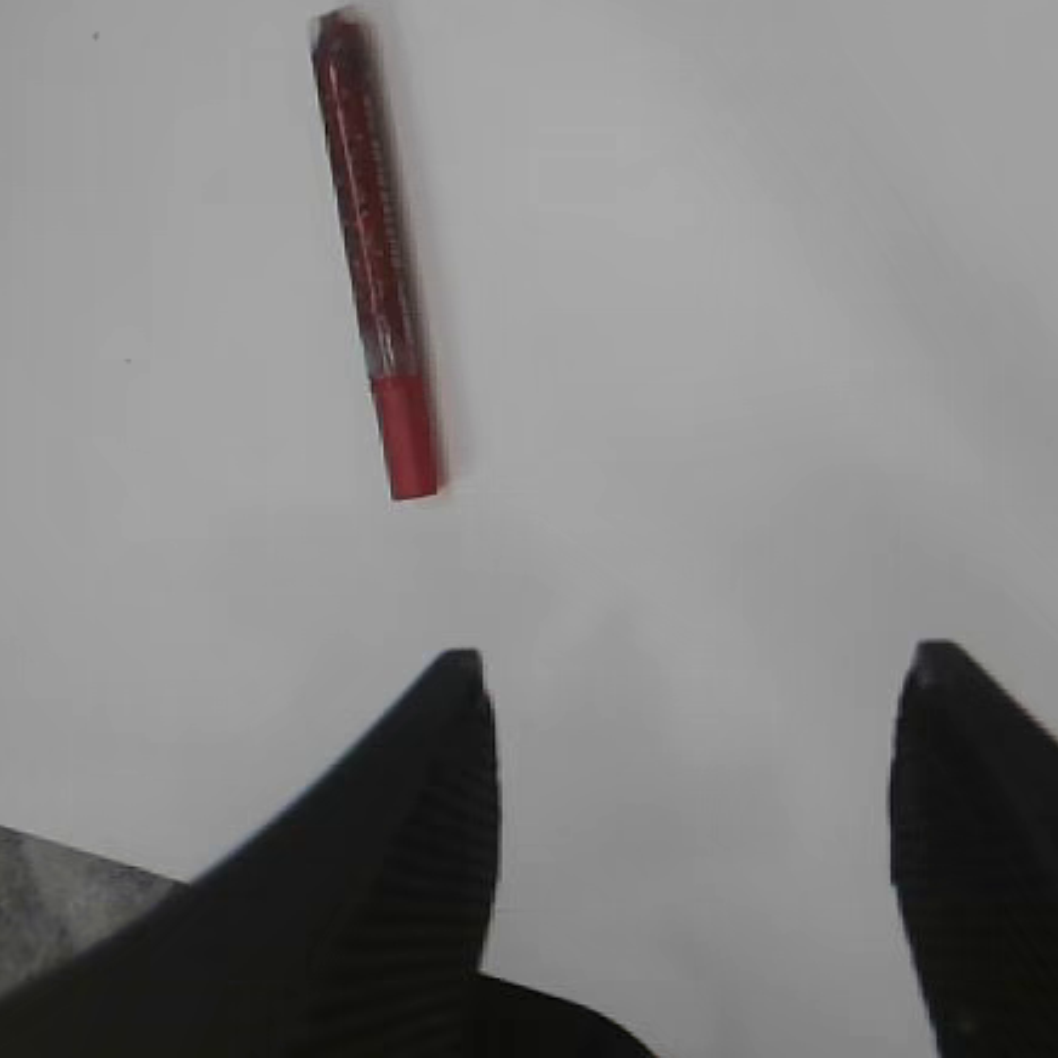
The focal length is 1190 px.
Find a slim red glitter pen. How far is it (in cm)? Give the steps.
Location: (340, 52)
Endpoints: (336, 14), (416, 495)
Apparent size = √((416 − 336)² + (495 − 14)²) = 488 px
Physical size ≈ 12.7 cm
Depth = focal length × physical size ÷ apparent size = 1190 × 12.7 ÷ 488 = 31.0 cm
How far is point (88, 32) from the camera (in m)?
0.340
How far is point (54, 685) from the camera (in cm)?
35.5
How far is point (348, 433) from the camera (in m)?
0.330
